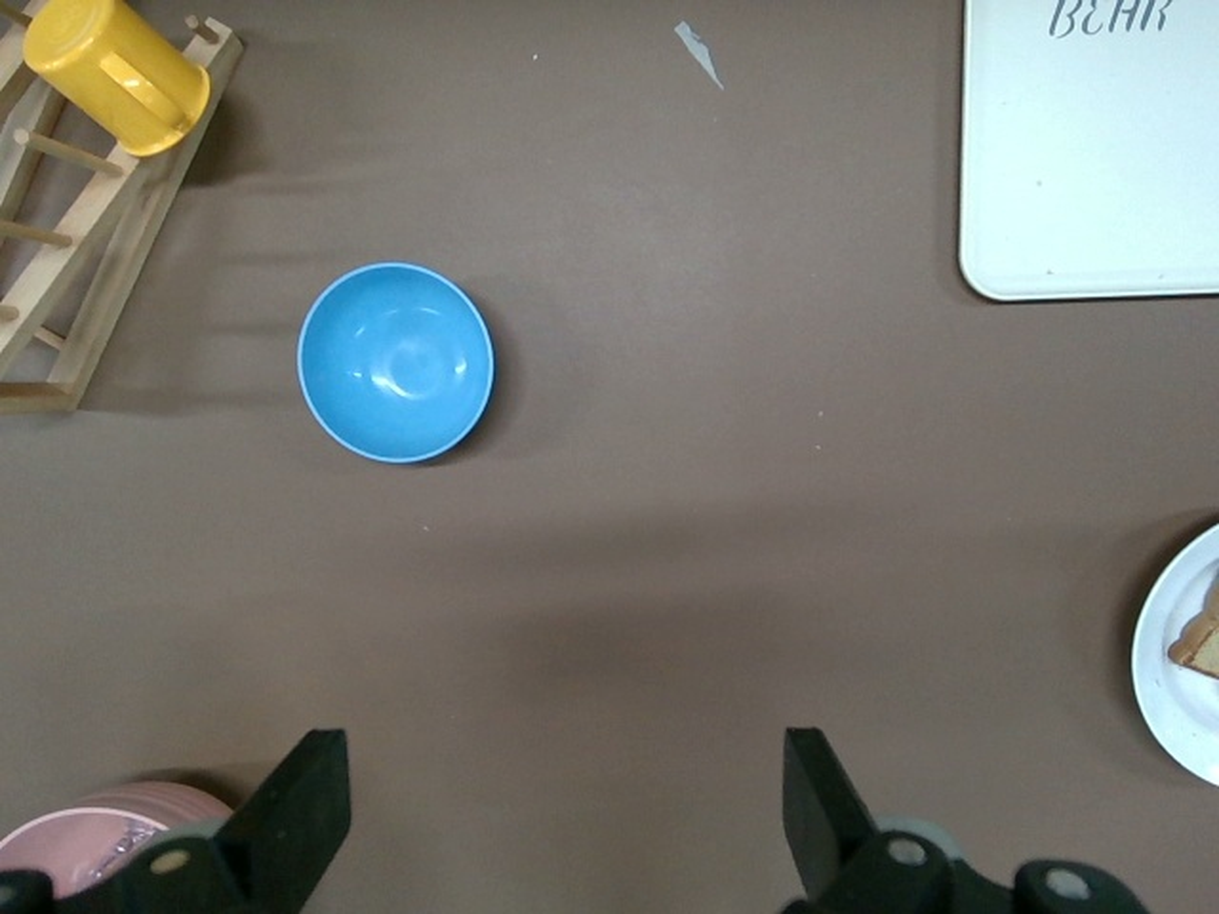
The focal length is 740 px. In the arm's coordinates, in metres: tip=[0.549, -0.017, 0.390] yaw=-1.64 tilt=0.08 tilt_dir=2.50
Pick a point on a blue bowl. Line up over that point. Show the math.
Blue bowl: pixel (395, 360)
Spot straight below the gripper: (626, 465)
Error right in the image ≈ -0.167 m
Error up in the image ≈ 0.081 m
Image right, in the arm's axes = (cos(yaw), sin(yaw)) = (cos(-1.64), sin(-1.64)) = (-0.069, -0.998)
Image up, in the arm's axes = (-sin(yaw), cos(yaw)) = (0.998, -0.069)
Move = error right × image right + error up × image up = -0.167 × (-0.069, -0.998) + 0.081 × (0.998, -0.069) = (0.092, 0.161) m
Target = tip + move = (0.549, -0.017) + (0.092, 0.161) = (0.641, 0.144) m
Length of the move = √(0.092² + 0.161²) = 0.185 m
Lined up before the move (within 0.02 m)? 0.185 ≥ 0.02, so no
